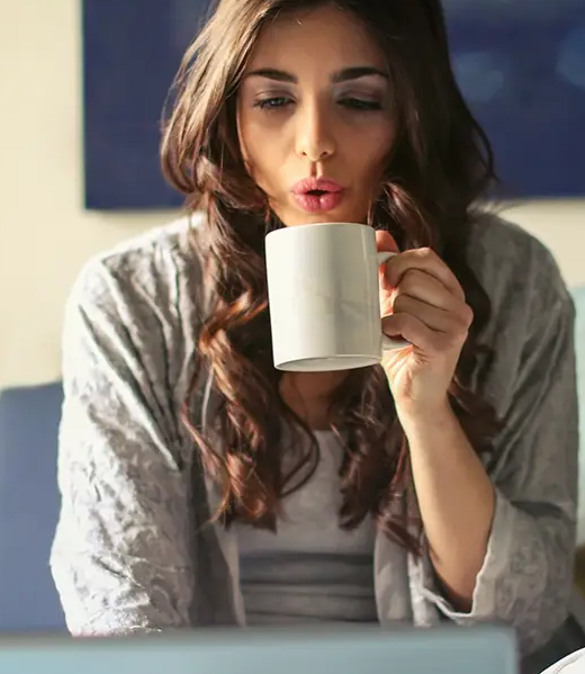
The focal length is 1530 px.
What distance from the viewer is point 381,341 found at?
1.19 m

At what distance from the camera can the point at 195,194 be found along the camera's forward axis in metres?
1.59

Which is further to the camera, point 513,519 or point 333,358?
point 513,519

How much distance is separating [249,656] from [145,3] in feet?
5.74

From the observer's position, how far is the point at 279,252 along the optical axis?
1.14 metres

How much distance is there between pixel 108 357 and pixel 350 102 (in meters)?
0.36

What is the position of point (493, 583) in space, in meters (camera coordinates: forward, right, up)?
(1.45, 0.19, -0.24)

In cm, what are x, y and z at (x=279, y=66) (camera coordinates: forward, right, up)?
(147, -1, 26)

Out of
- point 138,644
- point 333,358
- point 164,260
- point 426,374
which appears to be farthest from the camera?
point 164,260

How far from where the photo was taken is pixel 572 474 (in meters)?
1.61

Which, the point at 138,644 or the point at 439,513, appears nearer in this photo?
the point at 138,644

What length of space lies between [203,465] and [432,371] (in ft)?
0.99

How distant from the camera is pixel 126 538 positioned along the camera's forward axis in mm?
1446

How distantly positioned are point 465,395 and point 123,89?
93 cm

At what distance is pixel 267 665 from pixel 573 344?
3.42 feet

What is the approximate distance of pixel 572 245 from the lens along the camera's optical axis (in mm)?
2191

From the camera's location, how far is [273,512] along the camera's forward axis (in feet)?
4.96

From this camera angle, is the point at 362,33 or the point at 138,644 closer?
the point at 138,644

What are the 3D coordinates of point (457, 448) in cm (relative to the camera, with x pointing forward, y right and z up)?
(143, 15, -10)

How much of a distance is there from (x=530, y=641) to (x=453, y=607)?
9cm

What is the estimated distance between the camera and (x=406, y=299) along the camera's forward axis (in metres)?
1.29

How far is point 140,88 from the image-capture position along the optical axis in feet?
7.43

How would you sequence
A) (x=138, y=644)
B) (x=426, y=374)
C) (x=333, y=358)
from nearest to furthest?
(x=138, y=644) < (x=333, y=358) < (x=426, y=374)
